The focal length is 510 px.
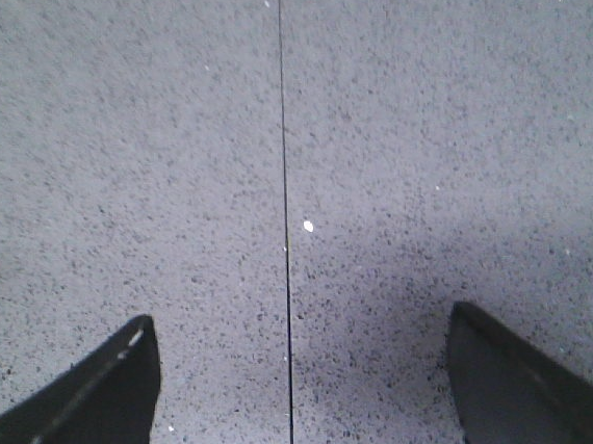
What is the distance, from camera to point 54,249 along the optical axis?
32.4cm

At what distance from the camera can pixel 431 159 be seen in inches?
12.67

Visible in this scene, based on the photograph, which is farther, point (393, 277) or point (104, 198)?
point (104, 198)

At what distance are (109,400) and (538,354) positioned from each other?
74 millimetres

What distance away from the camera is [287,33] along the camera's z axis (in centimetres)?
36.1

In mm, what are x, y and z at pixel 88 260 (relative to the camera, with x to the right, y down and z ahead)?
(-128, 24, 320)

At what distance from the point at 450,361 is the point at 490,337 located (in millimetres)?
21

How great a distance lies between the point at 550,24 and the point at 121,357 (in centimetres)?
36.0

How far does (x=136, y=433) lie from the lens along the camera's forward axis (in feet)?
0.33

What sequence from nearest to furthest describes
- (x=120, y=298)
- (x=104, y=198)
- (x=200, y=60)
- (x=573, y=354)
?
(x=573, y=354), (x=120, y=298), (x=104, y=198), (x=200, y=60)

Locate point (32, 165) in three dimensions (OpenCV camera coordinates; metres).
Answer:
(-0.176, -0.038, 0.344)

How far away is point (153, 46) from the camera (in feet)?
1.20

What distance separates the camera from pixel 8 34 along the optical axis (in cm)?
38.0

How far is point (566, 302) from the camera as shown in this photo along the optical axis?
0.29 metres

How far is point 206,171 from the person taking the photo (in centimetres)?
33.2

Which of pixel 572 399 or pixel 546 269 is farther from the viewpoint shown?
pixel 546 269

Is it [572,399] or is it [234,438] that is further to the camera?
[234,438]

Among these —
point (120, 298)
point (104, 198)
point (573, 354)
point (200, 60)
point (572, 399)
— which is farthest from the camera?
point (200, 60)

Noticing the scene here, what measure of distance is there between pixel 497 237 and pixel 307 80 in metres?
0.16

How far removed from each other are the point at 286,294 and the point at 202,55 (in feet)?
0.59

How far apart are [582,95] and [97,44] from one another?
0.33 meters

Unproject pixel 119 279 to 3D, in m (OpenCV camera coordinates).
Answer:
(-0.108, 0.035, 0.314)

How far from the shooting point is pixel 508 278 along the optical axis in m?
0.29
